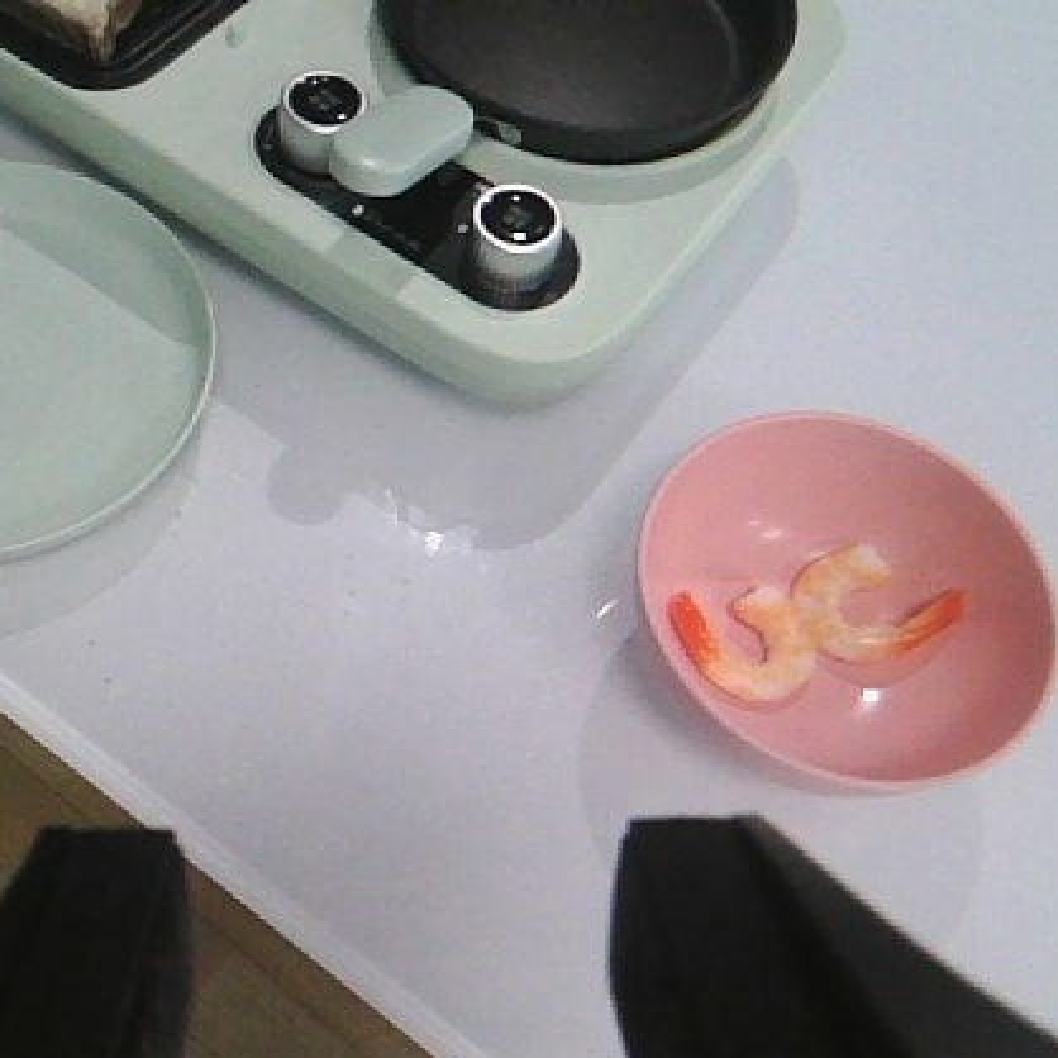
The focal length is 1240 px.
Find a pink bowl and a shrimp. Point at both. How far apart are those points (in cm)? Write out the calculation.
Pink bowl: at (983, 697), depth ≈ 40.2 cm
Shrimp: at (816, 616), depth ≈ 43.6 cm
Offset across the image ≈ 4.8 cm
Depth offset = 43.6 − 40.2 = 3.4 cm
Distance = √(offset across the image² + depth offset²) = √(4.8² + 3.4²) = 5.9 cm
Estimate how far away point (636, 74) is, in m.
0.50
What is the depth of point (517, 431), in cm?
48.3
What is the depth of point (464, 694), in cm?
43.2
